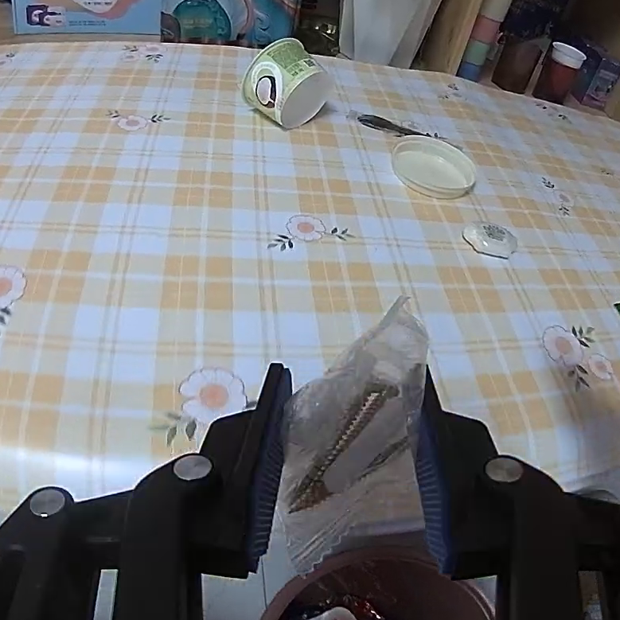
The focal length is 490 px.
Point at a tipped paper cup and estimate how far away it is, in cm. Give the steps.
Position in the image: (286, 84)
Edges: (257, 112), (314, 59)
Size in the image = √((314 - 257)² + (112 - 59)²) = 78 px
Physical size ≈ 7.7 cm
Distance = focal length · physical size / size in the image = 490 · 7.7 / 78 = 48.4 cm
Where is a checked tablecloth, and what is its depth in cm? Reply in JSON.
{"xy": [111, 216], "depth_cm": 34.9}
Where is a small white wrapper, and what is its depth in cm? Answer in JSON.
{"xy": [490, 239], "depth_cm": 41.6}
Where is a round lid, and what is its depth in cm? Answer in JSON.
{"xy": [434, 168], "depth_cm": 50.0}
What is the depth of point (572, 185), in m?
0.558
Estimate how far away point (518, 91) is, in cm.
81.5
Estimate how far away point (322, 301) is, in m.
0.341
